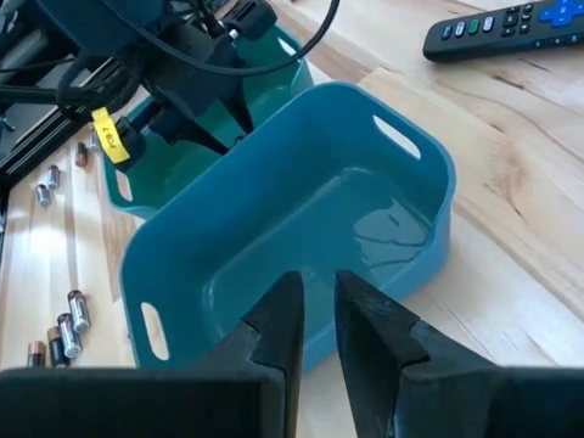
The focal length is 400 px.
If the image is covered over from the top downward, is the remote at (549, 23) hidden before the battery at (79, 309)?
A. yes B. no
A.

If the gripper closed right now aiming at the remote, on which side of the remote, from the camera's view, would the gripper close, left or right?
A. right B. left
B.

If the remote tows the battery at (79, 309) behind it, which way is the pair heading in the image, right or left?
A. right B. left
A.

Suppose the left side of the image were blacked out. Would the battery at (79, 309) be hidden?
A. yes B. no
A.

